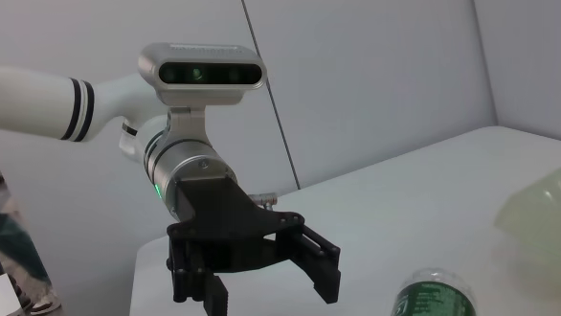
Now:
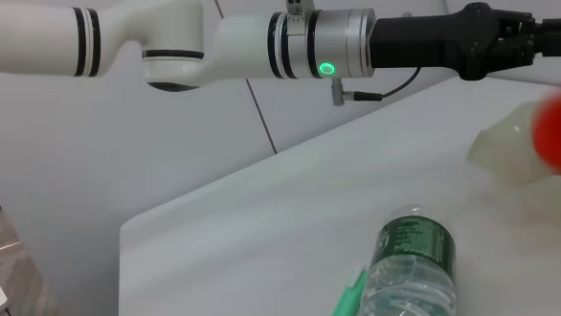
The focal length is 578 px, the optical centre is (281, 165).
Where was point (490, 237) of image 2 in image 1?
[514, 308]
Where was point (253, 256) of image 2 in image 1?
[266, 298]
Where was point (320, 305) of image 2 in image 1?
out of view
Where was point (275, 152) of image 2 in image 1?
[298, 188]
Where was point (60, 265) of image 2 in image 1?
[75, 282]
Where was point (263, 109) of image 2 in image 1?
[290, 144]
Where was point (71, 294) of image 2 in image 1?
[82, 312]
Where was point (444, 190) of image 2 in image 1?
[469, 249]
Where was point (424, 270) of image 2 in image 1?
out of view
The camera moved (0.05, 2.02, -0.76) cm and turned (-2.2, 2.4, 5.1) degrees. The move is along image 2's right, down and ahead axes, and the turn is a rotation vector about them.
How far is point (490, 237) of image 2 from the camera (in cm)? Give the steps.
Same point in image 1: (514, 308)
Lens distortion: small
With the camera's turn undone = (514, 308) rotated by (2.2, -2.4, -5.1) degrees = (495, 263)
Parallax in y = 263 - 237 = 26 px
Pixels from centre = 263 - 165 = 98 px
Depth = (focal length * move down - pixels from centre * move ahead) / parallax = (578 * 2.02 - 98 * (-0.76)) / 26 = (1167.56 - (-74.48)) / 26 = 1242.04 / 26 = 47.8 cm
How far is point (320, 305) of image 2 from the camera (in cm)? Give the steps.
Same point in image 1: out of view, so can't triangulate
Depth ~ 48.0 cm
